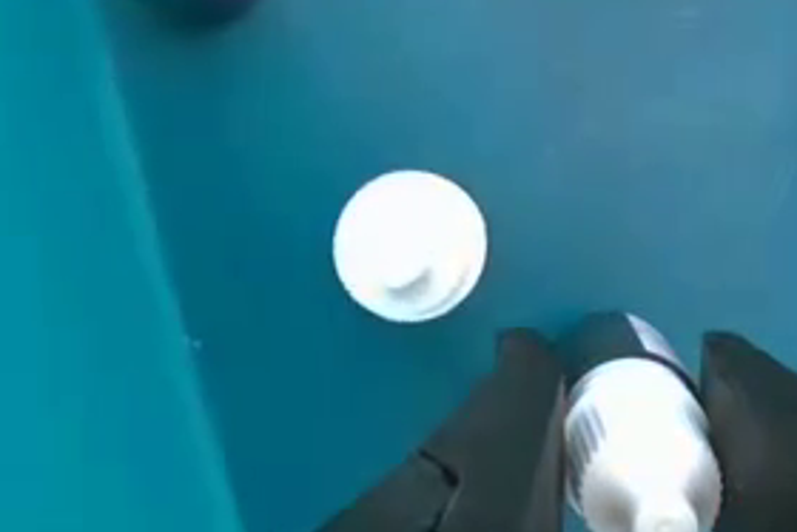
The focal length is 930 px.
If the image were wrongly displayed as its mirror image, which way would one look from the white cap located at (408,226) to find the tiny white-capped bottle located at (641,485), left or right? left
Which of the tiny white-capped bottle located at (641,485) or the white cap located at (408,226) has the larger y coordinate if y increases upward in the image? the white cap
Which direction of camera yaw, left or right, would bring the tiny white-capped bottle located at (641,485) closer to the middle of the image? right
